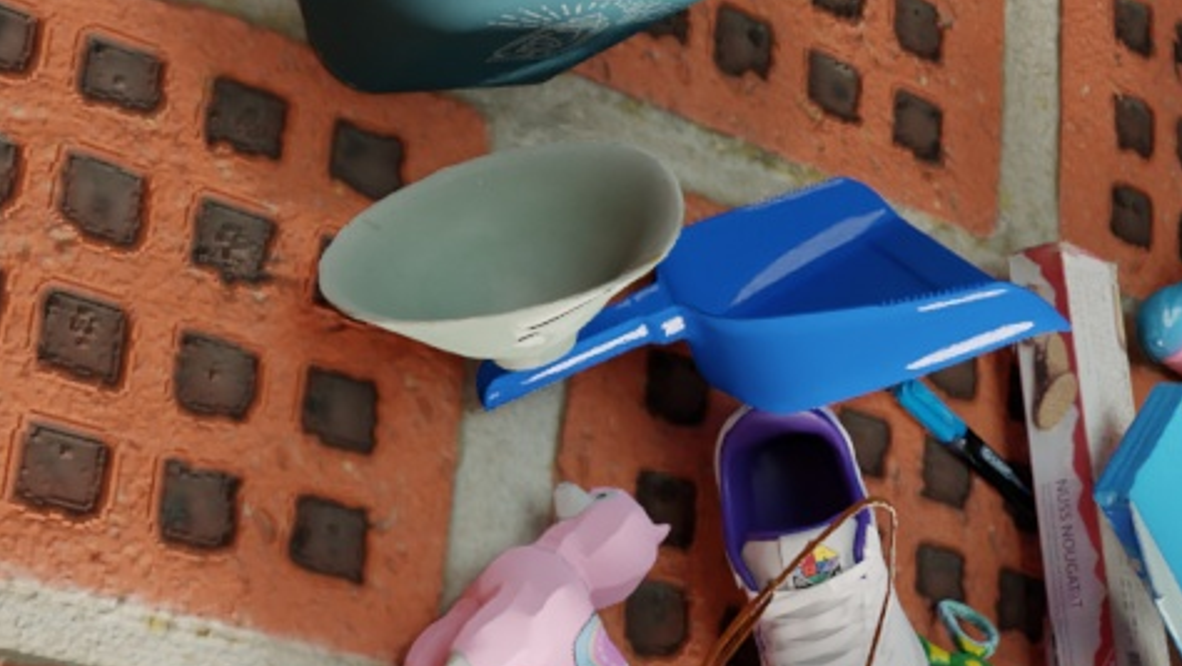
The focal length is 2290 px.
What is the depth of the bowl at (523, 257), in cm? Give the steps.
Edges: (325, 301), (680, 183)
True size ≈ 17.5 cm
Size in pixels = √((680 − 325)² + (301 − 183)²) = 374 px
Distance = focal length × true size / size in pixels = 2290 × 17.5 / 374 = 107.2 cm
